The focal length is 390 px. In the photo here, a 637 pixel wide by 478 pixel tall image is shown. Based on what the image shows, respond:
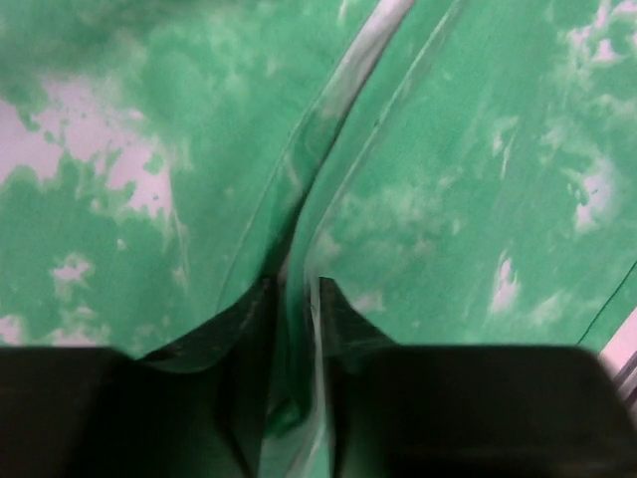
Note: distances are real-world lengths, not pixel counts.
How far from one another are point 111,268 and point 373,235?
10.0cm

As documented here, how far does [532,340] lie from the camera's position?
19.6 cm

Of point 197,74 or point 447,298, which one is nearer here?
point 197,74

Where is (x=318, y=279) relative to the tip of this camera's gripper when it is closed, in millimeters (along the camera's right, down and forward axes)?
(8, -2, 6)

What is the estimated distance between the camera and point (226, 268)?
0.484ft

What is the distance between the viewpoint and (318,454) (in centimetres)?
18.1

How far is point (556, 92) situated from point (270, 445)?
19.1 centimetres

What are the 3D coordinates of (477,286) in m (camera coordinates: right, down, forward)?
(0.074, 0.019, 0.173)

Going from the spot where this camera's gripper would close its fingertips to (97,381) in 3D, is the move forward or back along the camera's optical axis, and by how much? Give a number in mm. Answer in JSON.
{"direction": "back", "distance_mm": 105}

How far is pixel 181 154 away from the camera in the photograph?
0.137m

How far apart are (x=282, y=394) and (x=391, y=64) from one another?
0.137 m

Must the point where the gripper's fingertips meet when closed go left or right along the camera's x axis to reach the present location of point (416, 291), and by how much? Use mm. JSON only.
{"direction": "right", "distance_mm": 50}

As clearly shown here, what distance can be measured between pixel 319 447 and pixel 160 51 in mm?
175

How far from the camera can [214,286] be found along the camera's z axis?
150mm

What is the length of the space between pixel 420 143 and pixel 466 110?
0.071ft

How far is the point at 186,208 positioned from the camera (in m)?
0.142

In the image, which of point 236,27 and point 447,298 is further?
point 447,298

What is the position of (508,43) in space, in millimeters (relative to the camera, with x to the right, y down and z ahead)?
(73, -74, 144)

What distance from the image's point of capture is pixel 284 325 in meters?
0.157

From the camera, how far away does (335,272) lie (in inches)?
6.18

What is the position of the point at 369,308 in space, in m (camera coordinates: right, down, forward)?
(0.016, 0.018, 0.108)

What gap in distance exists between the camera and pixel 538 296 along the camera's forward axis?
186 mm

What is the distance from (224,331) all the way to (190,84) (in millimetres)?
84

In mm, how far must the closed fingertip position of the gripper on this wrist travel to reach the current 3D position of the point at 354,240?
29
